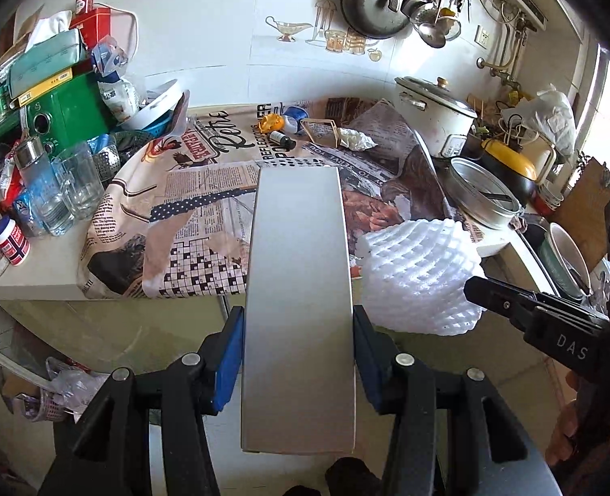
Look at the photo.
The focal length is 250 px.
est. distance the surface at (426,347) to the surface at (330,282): 87 cm.
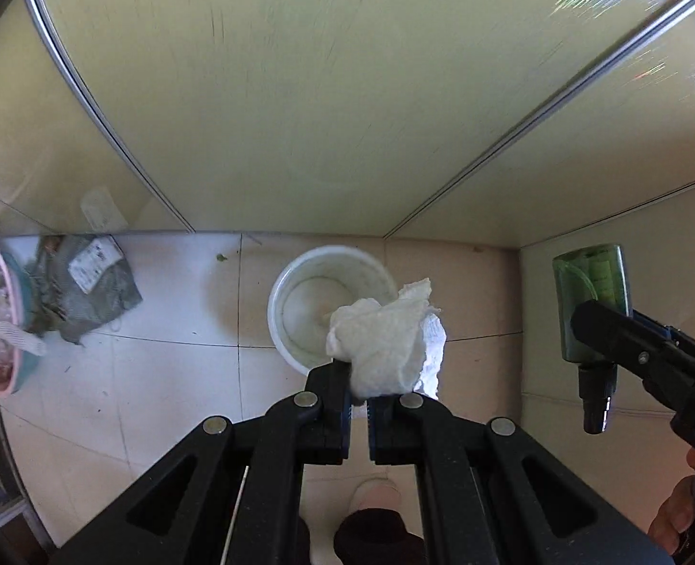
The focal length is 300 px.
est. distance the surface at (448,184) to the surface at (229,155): 23 cm.
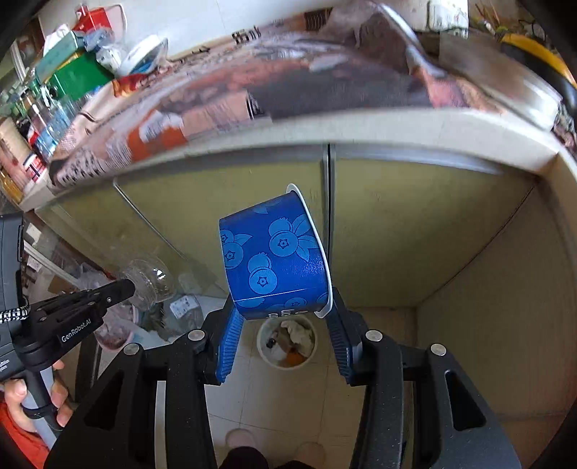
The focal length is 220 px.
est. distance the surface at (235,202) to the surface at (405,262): 30 cm.
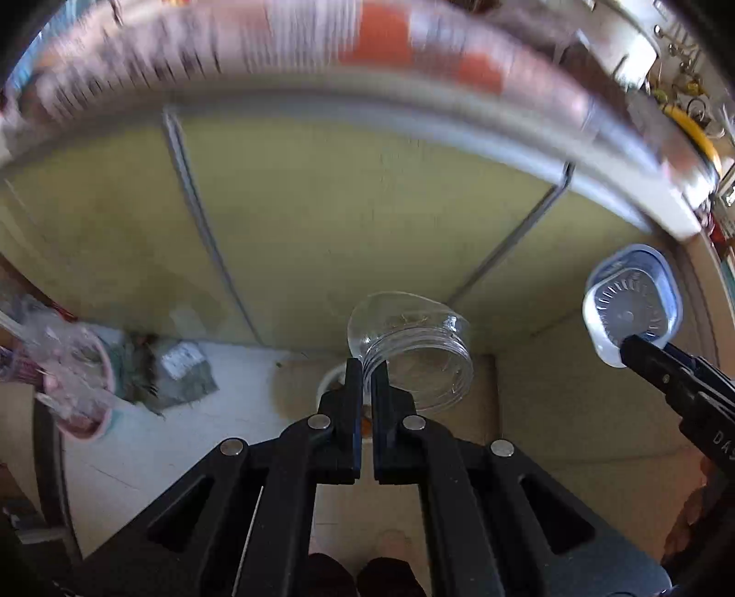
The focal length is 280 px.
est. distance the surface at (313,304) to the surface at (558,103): 41 cm.
